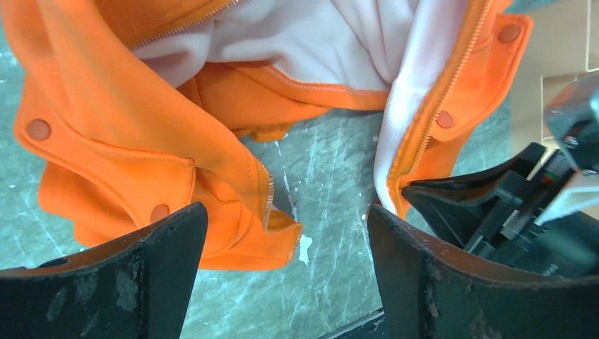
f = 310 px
Q1. What's the length of the vector from pixel <566, 136> to pixel <503, 27> (centimeters)? Return JSON.
A1. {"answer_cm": 17.3}

Q2. Estimate the distance from the camera to pixel <460, 200>. (in centimeters) Return JSON.
A2. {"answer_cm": 22.8}

Q3. So how far away from us is pixel <566, 136> in this picture (centimeters)? Return JSON.
A3. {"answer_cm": 15.1}

Q4. Is pixel <328, 26> out past 14 cm from the camera? Return JSON.
A4. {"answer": true}

Q5. Which one's further back, pixel <121, 147> or pixel <503, 27>? Return JSON.
A5. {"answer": "pixel <503, 27>"}

Q6. Give the 3D distance separating pixel <328, 26> and pixel <287, 246>. (in centimeters) Return JSON.
A6. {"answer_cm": 22.4}

